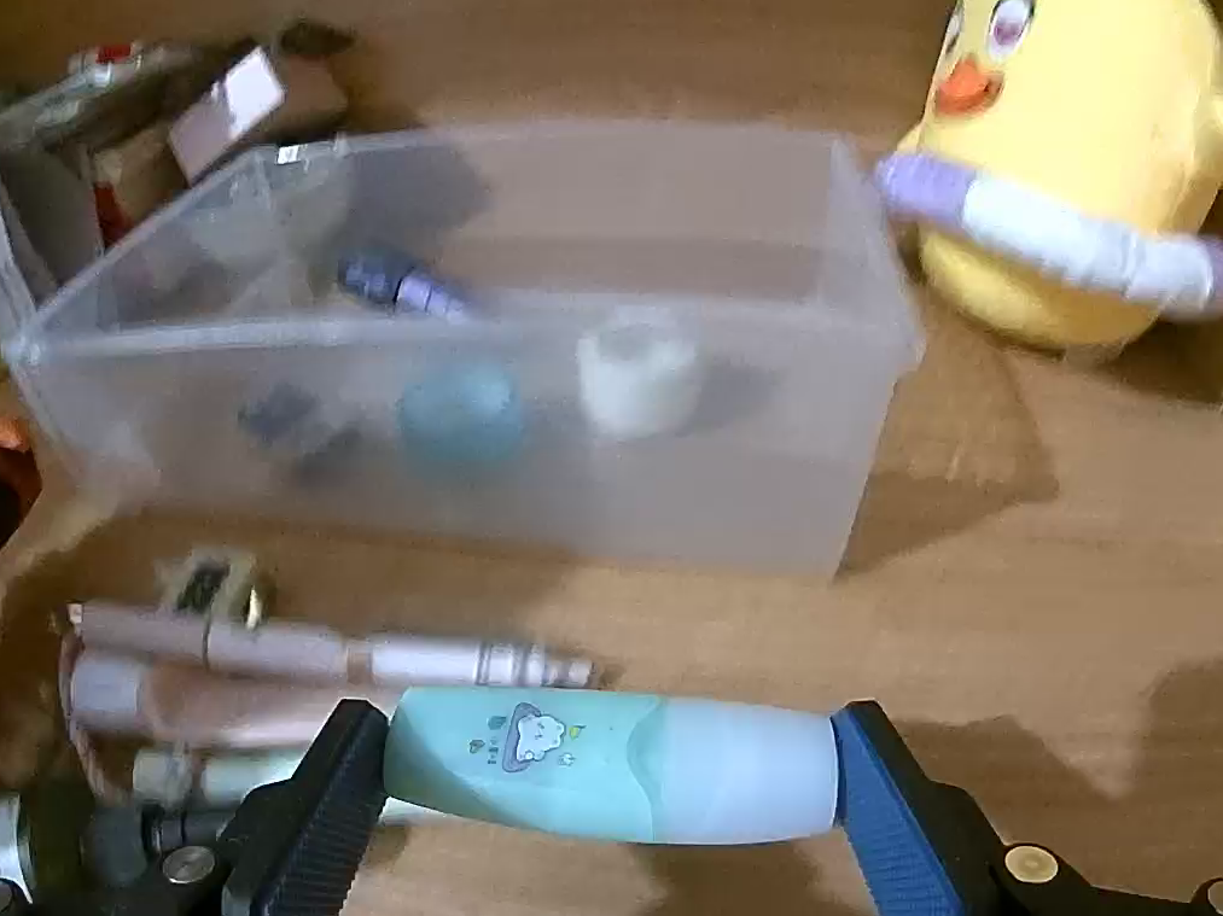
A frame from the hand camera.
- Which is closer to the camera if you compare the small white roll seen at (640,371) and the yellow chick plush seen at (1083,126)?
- the small white roll
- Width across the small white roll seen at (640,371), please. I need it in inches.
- about 1 in
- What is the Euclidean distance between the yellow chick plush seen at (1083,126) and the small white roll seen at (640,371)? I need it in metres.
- about 0.18 m
